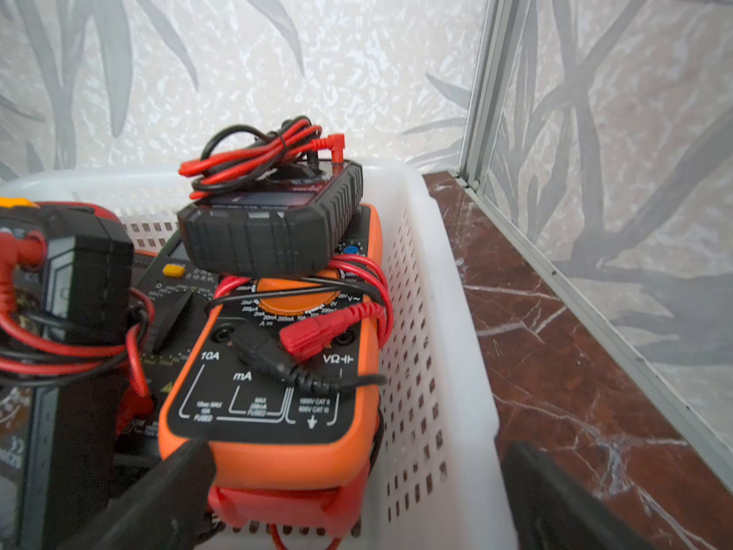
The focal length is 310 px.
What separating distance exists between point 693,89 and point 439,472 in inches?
12.17

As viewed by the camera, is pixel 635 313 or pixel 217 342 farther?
pixel 635 313

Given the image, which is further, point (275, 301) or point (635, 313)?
point (635, 313)

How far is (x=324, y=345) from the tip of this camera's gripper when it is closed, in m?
0.034

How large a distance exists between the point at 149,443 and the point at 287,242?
10.8cm

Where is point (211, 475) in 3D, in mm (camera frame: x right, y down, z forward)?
(-48, 57, 93)

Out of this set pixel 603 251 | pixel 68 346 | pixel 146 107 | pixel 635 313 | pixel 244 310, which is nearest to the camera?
pixel 68 346

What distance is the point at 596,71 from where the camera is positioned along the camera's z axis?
301mm

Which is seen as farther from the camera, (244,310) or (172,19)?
(172,19)

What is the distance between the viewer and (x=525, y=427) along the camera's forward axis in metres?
0.211

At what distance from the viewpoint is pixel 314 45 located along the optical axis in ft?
1.198

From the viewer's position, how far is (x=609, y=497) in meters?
0.184

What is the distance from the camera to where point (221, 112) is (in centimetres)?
38.1

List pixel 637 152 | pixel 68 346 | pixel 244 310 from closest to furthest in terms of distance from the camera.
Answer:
1. pixel 68 346
2. pixel 244 310
3. pixel 637 152

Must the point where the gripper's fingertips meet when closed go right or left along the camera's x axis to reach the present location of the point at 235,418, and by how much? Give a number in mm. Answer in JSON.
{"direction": "left", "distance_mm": 39}

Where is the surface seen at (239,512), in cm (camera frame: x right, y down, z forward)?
(-4.3, 7.5, 10.3)

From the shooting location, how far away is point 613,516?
0.217ft

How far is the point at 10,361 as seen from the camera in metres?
0.090

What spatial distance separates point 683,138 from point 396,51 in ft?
0.980

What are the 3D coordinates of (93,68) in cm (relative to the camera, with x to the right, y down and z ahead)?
(-29.9, -21.0, 32.5)

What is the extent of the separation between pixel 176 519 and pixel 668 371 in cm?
37.1

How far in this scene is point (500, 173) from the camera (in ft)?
1.510

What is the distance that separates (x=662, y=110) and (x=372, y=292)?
0.291m

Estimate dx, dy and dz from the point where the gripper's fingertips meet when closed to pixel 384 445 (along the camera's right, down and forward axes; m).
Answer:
(0.014, 0.047, 0.096)

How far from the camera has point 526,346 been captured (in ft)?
0.835

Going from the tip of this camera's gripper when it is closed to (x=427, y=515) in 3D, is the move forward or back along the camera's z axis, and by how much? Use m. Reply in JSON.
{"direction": "forward", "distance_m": 0.021}

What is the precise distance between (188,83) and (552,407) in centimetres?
47.0
